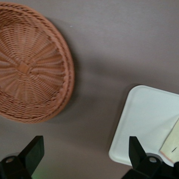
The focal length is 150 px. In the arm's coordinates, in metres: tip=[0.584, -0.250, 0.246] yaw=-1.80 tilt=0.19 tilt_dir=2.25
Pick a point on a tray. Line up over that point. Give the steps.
Tray: at (148, 115)
Spot straight below the gripper: (103, 83)
Gap right in the image: about 0.126 m
Gap up in the image: about -0.092 m
Image right, in the arm's axes = (cos(yaw), sin(yaw)) = (cos(-1.80), sin(-1.80)) = (-0.227, -0.974)
Image up, in the arm's axes = (-sin(yaw), cos(yaw)) = (0.974, -0.227)
Move = gap right * image right + gap up * image up = 0.126 * (-0.227, -0.974) + (-0.092) * (0.974, -0.227) = (-0.118, -0.102) m
Target = tip + move = (0.584, -0.250) + (-0.118, -0.102) = (0.466, -0.352) m
Length of the move = sqrt((-0.118)^2 + (-0.102)^2) = 0.156 m
Lined up already (within 0.02 m)? 0.156 >= 0.02, so no
